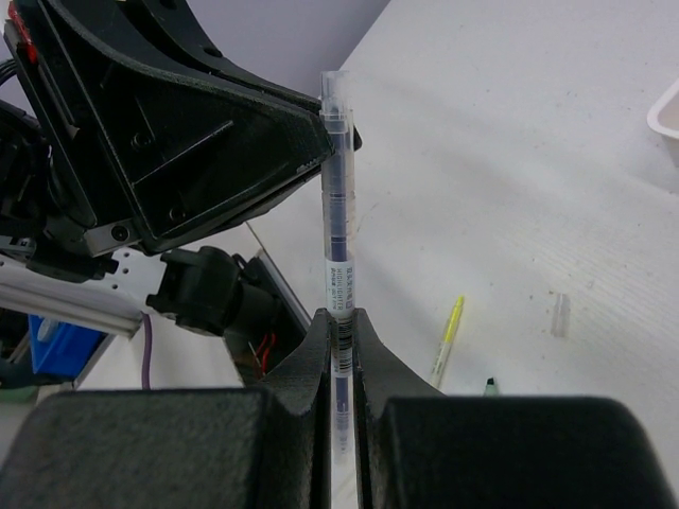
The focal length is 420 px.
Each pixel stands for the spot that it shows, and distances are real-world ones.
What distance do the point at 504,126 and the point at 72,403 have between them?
0.451 m

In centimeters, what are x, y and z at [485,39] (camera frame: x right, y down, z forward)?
(16.0, -25.7, 48.0)

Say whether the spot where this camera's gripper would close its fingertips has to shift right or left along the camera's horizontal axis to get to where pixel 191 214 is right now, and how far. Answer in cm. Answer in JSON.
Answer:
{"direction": "left", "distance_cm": 5.8}

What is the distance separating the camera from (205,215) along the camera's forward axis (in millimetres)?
146

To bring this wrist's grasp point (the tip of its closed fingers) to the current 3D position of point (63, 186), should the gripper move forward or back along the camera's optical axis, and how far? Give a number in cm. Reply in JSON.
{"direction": "forward", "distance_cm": 4.0}

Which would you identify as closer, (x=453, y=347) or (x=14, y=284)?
(x=453, y=347)

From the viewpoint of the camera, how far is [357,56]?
63.6 cm

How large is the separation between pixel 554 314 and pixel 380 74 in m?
0.414

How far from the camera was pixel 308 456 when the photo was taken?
0.049 metres

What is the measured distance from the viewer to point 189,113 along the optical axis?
0.463ft

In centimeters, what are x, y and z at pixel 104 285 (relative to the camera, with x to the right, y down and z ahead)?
(-23.7, 2.4, 40.3)

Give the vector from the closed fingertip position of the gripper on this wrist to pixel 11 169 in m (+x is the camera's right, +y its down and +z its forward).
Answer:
(-0.163, -0.063, 0.052)

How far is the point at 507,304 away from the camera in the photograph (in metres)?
0.352

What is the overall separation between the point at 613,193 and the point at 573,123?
0.083m

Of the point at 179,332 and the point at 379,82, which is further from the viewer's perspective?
the point at 179,332

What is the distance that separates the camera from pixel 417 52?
0.550 meters

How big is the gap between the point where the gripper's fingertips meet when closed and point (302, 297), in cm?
37.0

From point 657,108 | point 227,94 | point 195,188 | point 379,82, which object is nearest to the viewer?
point 227,94

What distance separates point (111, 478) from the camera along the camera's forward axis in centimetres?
3.0

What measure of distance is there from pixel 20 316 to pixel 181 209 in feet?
4.763

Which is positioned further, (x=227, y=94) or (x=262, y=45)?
(x=262, y=45)

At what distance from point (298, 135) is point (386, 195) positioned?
377mm

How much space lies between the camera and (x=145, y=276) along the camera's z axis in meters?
0.411

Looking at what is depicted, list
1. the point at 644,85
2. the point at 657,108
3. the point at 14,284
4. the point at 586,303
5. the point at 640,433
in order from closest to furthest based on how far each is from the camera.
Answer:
the point at 640,433 < the point at 657,108 < the point at 586,303 < the point at 644,85 < the point at 14,284

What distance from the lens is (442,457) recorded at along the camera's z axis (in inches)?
1.24

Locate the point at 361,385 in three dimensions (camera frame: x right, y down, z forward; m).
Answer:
(0.003, 0.026, 0.088)

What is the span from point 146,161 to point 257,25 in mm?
550
